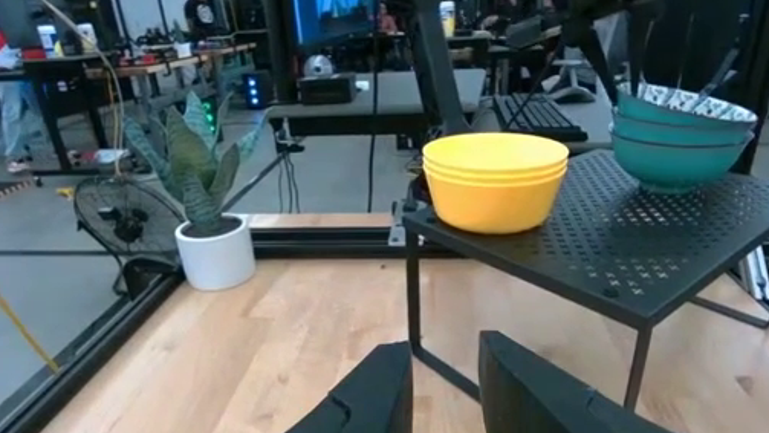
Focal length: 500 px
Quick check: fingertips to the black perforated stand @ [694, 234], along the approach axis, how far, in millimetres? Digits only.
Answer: 271
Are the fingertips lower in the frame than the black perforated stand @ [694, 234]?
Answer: yes
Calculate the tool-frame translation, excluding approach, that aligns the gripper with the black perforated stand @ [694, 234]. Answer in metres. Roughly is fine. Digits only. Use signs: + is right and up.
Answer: 0.22, -0.06
